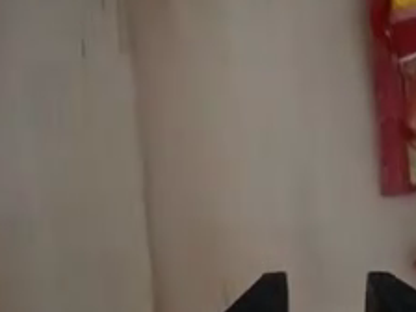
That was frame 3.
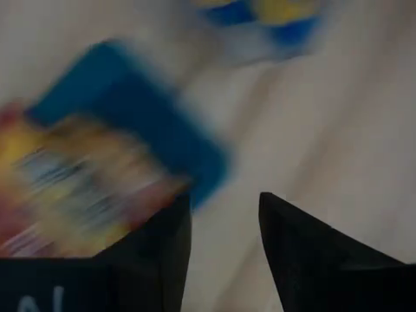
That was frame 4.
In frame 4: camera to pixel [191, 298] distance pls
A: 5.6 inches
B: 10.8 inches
B
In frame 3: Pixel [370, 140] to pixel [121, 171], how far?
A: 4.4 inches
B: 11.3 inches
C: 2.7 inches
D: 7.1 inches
A
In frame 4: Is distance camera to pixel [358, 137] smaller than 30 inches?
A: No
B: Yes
B
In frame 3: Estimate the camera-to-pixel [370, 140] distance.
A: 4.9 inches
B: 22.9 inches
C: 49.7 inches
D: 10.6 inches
D
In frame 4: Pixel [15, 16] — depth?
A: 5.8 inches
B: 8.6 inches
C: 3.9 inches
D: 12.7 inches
B
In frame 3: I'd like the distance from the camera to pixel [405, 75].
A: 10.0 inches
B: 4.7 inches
A
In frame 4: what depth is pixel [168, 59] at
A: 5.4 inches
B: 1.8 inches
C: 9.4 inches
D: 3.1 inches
C
